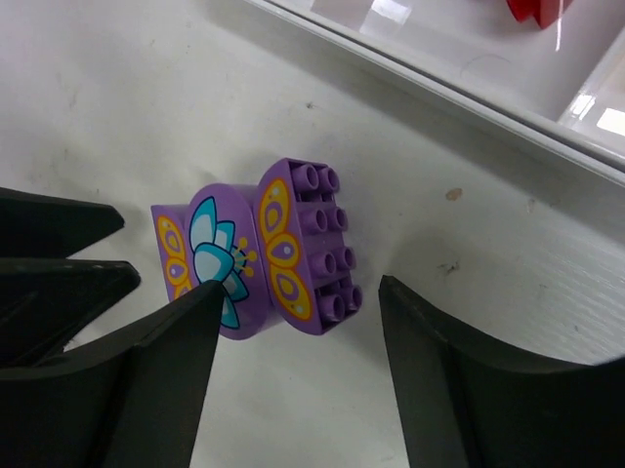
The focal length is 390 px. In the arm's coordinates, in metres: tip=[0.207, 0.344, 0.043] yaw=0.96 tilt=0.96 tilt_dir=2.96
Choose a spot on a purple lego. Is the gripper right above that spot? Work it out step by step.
Purple lego: pixel (268, 239)
Going straight down, the gripper lands at: (300, 286)
Error right in the image ≈ -0.006 m
Error up in the image ≈ 0.019 m
Image right, in the arm's axes = (cos(yaw), sin(yaw)) = (cos(0.96), sin(0.96)) = (0.574, 0.819)
Image up, in the arm's axes = (-sin(yaw), cos(yaw)) = (-0.819, 0.574)
Move = error right × image right + error up × image up = -0.006 × (0.574, 0.819) + 0.019 × (-0.819, 0.574) = (-0.019, 0.006) m
New position = tip + move = (0.207, 0.344) + (-0.019, 0.006) = (0.188, 0.350) m
Length of the move = √((-0.019)² + 0.006²) = 0.01992 m
Lined up (within 0.02 m)? 0.01992 < 0.02, so yes
